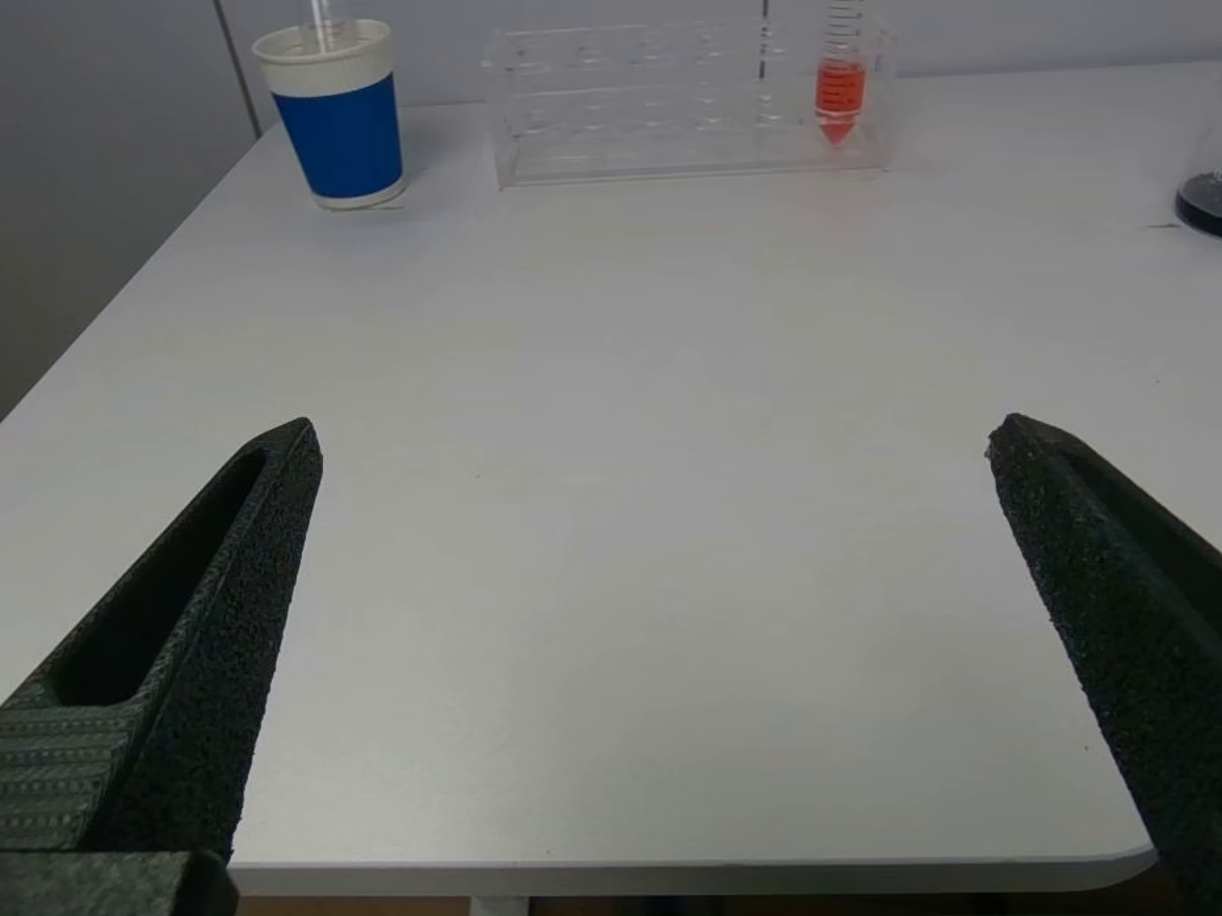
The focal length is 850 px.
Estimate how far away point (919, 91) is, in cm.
60.6
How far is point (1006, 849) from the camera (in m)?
0.20
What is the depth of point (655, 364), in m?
0.37
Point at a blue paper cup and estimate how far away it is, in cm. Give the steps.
Location: (332, 80)
Edges: (284, 122), (396, 110)
Size in the image = sqrt((396 - 284)^2 + (122 - 110)^2) = 113 px
Real size ≈ 6.5 cm
Depth = focal length * real size / size in the image = 850 * 6.5 / 113 = 48.9 cm
